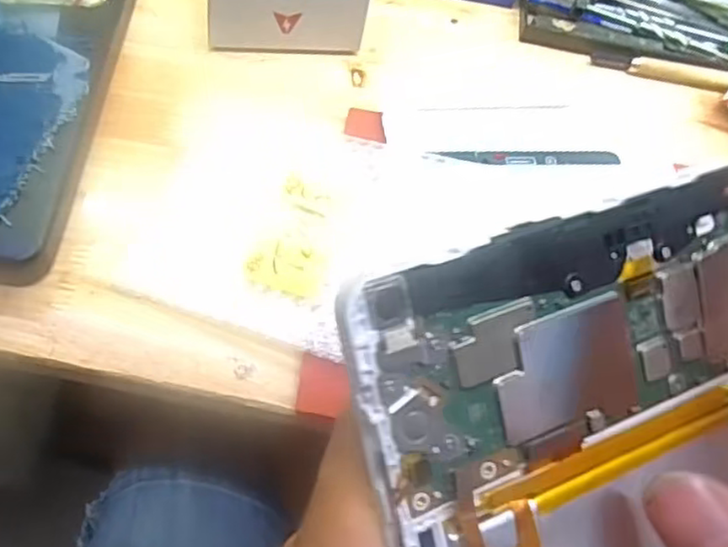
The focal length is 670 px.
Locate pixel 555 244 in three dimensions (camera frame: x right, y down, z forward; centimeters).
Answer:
(4.2, -0.7, 15.7)

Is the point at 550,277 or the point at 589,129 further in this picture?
the point at 589,129

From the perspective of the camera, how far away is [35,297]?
31.8 centimetres

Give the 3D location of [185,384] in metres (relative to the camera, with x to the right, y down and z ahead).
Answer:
(-0.085, 0.052, 0.310)

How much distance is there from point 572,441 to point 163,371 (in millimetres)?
202

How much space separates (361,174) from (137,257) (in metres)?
0.13

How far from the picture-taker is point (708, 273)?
18.1 cm

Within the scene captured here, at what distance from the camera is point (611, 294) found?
0.17m

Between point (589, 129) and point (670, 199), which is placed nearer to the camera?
point (670, 199)

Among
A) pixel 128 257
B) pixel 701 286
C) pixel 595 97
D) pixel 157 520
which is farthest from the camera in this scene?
pixel 595 97

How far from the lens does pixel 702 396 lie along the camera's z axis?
186 millimetres

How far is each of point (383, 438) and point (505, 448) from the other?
3.2 centimetres

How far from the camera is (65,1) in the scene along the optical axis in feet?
1.25

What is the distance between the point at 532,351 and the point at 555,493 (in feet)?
0.12

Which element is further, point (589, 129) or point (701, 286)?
point (589, 129)

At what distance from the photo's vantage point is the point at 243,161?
0.37 meters

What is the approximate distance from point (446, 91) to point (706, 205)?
277mm

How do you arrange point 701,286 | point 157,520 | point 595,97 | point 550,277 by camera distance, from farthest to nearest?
point 595,97
point 157,520
point 701,286
point 550,277

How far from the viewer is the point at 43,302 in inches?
12.49

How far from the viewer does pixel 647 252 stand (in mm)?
171

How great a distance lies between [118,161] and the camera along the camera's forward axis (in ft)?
1.20

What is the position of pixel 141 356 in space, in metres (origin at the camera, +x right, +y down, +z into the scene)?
(-0.107, 0.040, 0.311)
